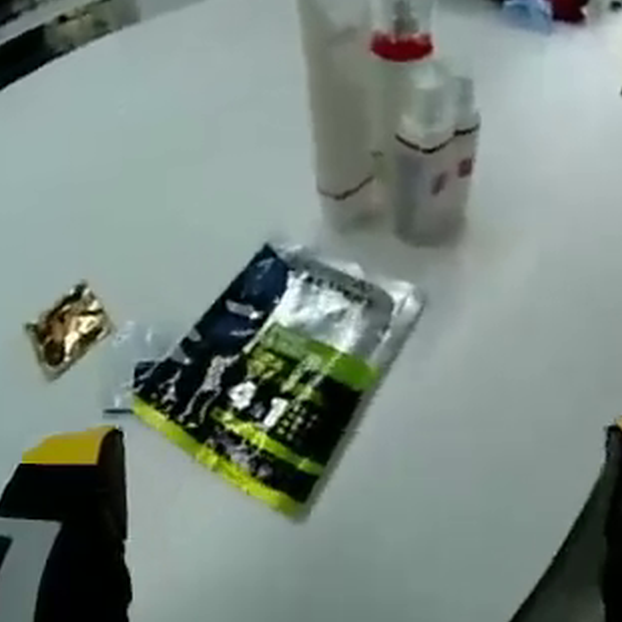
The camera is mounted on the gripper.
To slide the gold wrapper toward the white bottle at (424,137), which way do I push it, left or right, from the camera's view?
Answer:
right
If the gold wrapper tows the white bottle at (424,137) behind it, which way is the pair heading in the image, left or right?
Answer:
left
